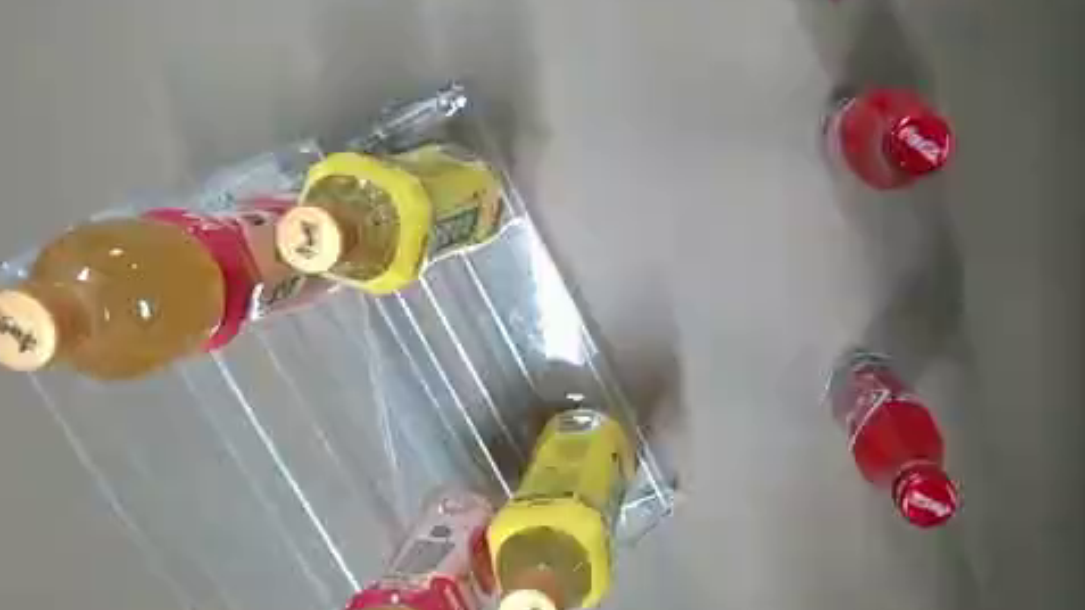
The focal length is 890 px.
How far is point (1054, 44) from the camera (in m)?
0.54
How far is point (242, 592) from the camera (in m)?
0.66
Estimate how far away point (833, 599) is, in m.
0.64
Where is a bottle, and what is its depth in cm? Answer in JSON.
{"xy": [549, 538], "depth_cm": 44.1}
